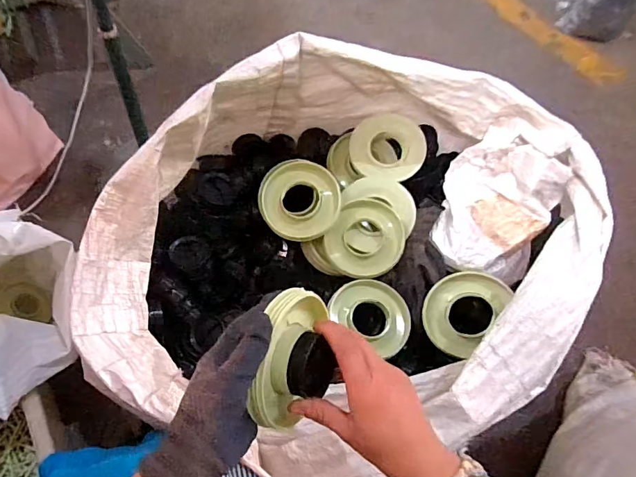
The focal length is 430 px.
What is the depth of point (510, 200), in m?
0.60
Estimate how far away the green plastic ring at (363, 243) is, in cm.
72.5
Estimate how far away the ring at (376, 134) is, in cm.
76.3
